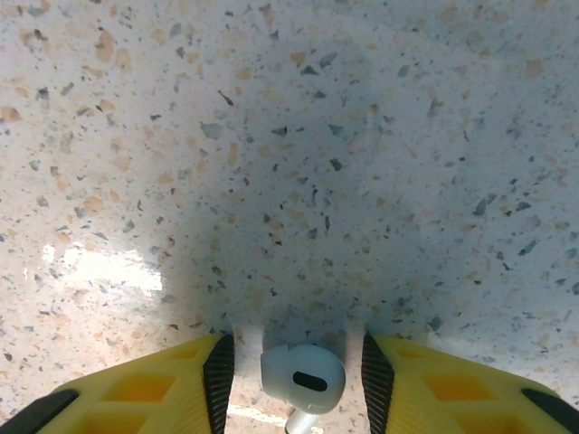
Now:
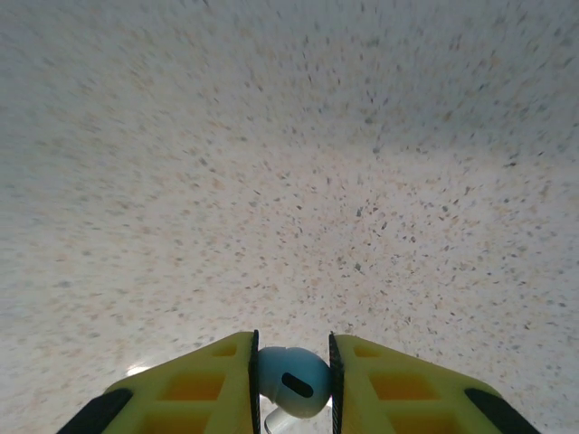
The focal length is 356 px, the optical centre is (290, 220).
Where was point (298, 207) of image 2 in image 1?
[335, 164]
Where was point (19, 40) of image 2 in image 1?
out of view
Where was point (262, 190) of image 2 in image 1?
[244, 95]
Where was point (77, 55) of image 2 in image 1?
out of view
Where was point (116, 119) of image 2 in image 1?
out of view
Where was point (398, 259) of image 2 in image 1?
[527, 323]
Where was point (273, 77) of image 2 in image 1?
out of view
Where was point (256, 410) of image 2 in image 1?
on the gripper
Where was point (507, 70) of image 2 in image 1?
out of view
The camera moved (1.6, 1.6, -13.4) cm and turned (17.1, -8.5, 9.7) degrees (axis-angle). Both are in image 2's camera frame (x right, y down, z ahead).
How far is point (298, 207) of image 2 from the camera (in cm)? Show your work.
Same point in image 1: (335, 164)
Lens distortion: small
Without the rotation = (335, 164) rotated by (-17.1, 8.5, -9.7) degrees = (389, 259)
Disparity in x = 389 − 298 = 91 px
Pixels from centre = 389 − 290 = 99 px
Depth = (focal length × move right − pixels from centre × move ahead) / disparity = (356 × 1.6 − 99 × (-13.4)) / 91 = (569.6 − (-1326.6)) / 91 = 1896.2 / 91 = 20.8 cm
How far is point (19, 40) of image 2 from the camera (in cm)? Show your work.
Same point in image 1: out of view, so can't triangulate
Depth by eye ≈ 22.7 cm
